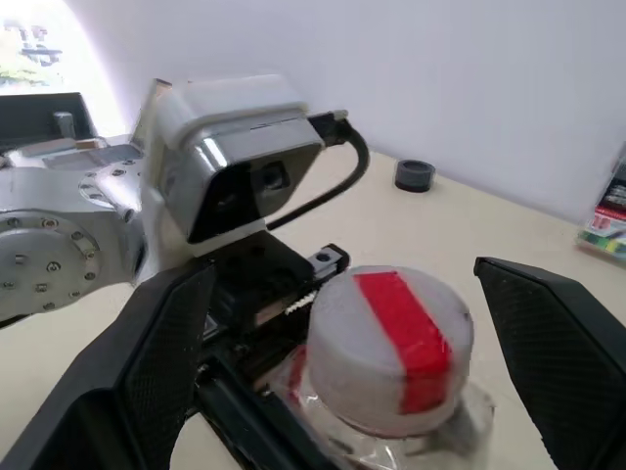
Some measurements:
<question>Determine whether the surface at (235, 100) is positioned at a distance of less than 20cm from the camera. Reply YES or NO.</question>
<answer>YES</answer>
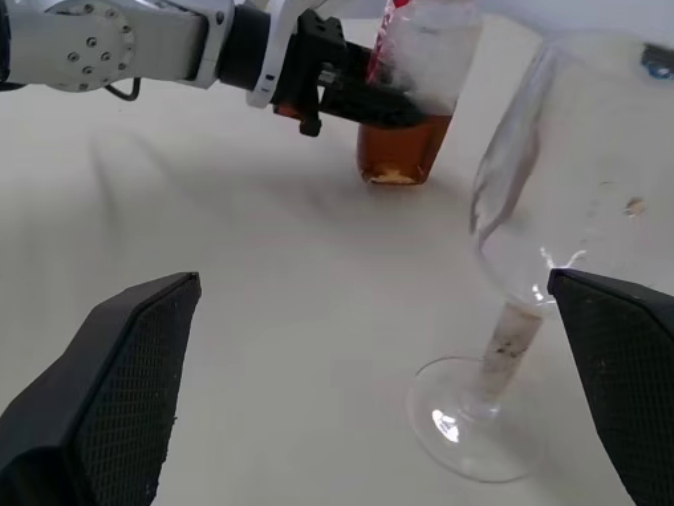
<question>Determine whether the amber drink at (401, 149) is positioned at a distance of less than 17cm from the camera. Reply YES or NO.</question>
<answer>NO</answer>
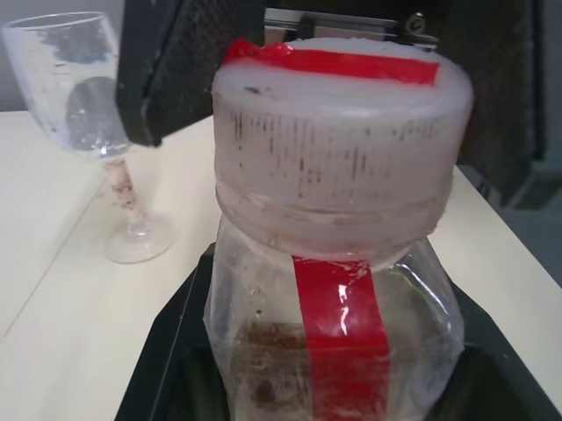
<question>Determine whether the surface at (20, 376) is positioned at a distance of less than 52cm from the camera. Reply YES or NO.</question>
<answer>YES</answer>
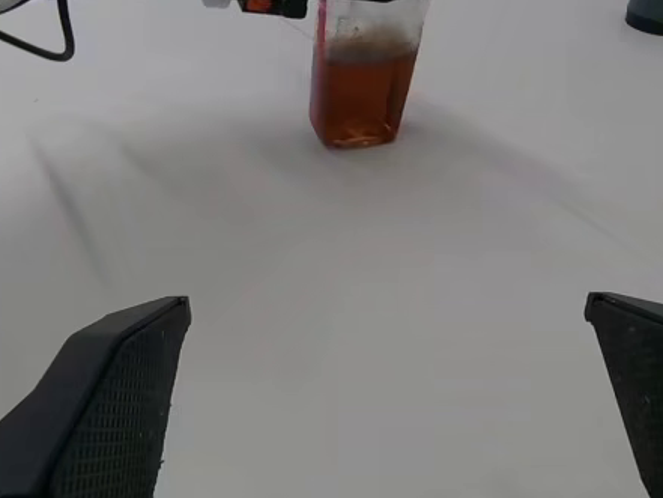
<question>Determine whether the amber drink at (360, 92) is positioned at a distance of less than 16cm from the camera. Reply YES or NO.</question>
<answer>NO</answer>
